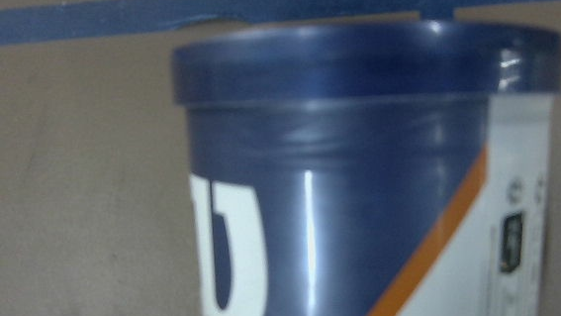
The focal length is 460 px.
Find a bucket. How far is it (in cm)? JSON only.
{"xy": [370, 156], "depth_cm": 7.2}
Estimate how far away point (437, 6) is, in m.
0.13
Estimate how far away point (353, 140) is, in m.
0.07
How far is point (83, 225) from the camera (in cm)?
14.7
